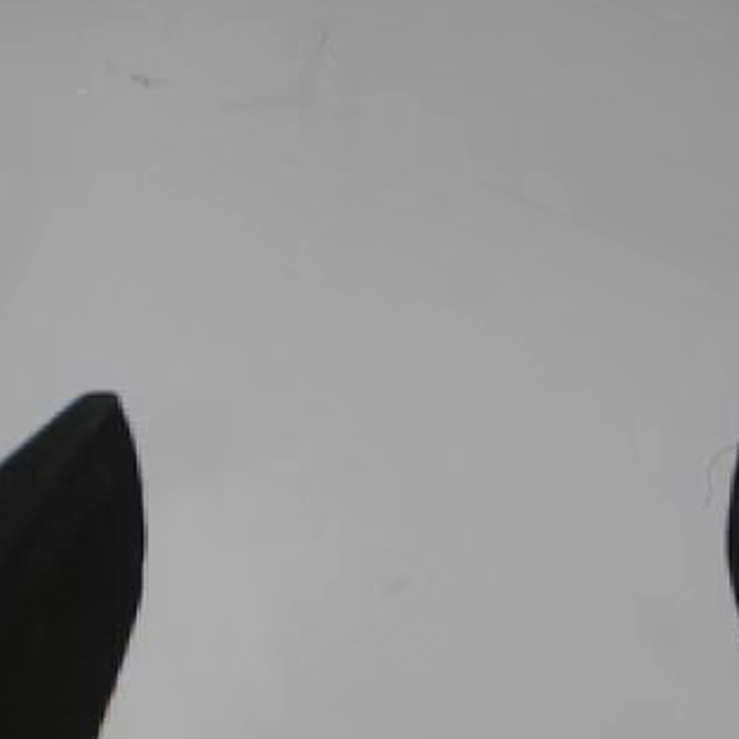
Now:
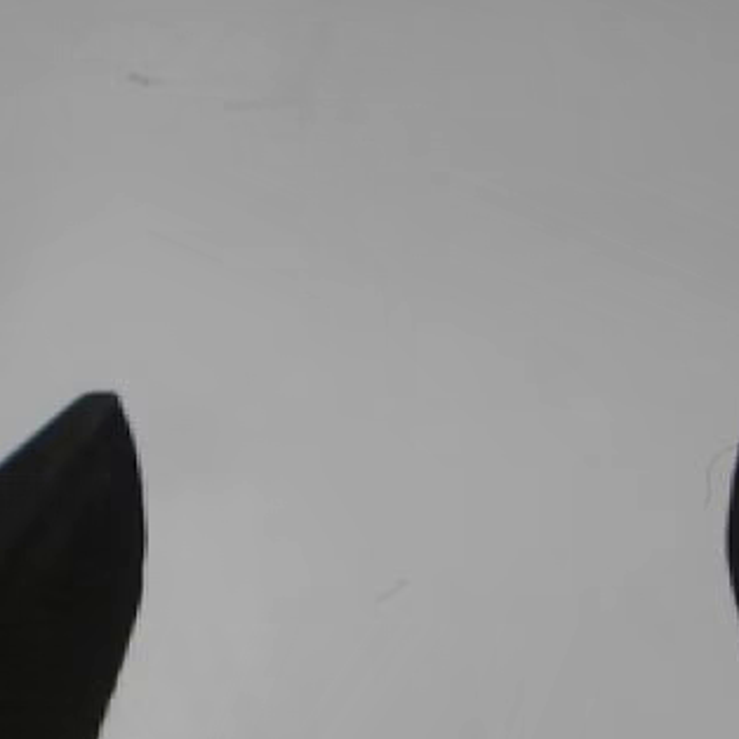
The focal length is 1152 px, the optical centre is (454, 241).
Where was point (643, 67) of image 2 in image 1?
[643, 67]
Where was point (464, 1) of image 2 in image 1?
[465, 1]
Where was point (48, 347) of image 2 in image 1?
[50, 347]
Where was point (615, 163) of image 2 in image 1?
[615, 163]
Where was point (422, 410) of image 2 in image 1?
[422, 410]
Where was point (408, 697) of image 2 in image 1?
[408, 696]
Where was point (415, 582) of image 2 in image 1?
[415, 581]
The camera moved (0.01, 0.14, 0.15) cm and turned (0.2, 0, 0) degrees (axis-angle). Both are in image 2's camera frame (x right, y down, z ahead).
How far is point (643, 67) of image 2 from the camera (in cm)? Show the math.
Match in image 1: (643, 67)
Lens distortion: small
Without the rotation = (643, 67) rotated by (-0.2, 0, 0) degrees = (643, 71)
Disparity in y = 71 - 67 = 4 px, too small to triangulate
Estimated depth ≈ 44.8 cm
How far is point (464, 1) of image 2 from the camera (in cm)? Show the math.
Match in image 1: (465, 1)
Lens distortion: small
Without the rotation = (465, 1) rotated by (-0.2, 0, 0) degrees = (465, 5)
Disparity in y = 5 - 1 = 4 px, too small to triangulate
Estimated depth ≈ 47.4 cm
